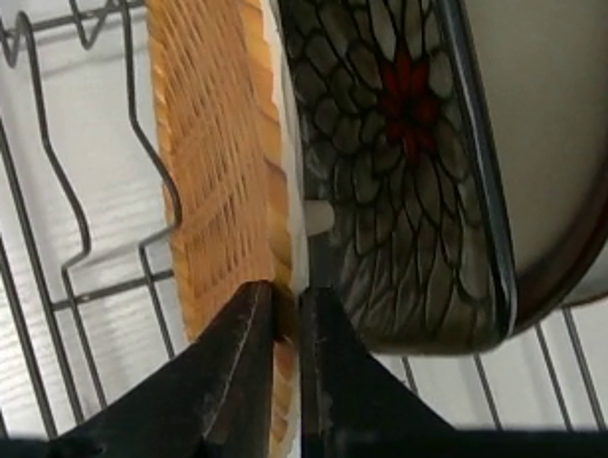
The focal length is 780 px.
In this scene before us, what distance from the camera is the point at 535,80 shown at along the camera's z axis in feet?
0.60

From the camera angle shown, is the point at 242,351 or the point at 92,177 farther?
the point at 92,177

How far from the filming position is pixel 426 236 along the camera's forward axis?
0.18m

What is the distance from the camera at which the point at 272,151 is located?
0.450 ft

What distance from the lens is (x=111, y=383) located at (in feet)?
1.06

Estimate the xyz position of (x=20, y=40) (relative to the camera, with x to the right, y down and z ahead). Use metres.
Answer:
(-0.119, -0.079, 0.323)

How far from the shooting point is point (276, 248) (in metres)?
0.14

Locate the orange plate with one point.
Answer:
[212, 62]

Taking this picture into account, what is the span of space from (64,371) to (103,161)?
8.8 cm

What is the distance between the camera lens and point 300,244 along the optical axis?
139 millimetres

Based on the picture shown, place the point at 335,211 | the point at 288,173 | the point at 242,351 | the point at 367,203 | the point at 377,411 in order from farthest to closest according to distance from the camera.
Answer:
the point at 335,211 → the point at 367,203 → the point at 288,173 → the point at 242,351 → the point at 377,411

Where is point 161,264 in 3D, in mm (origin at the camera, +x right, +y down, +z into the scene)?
(-60, 15, 327)

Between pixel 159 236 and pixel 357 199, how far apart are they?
0.13m

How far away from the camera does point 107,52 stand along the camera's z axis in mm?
330

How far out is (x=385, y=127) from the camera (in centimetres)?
19.7

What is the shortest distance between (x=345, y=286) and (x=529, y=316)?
0.180ft

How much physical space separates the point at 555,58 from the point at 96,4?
21.9cm

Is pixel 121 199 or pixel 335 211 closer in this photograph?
pixel 335 211
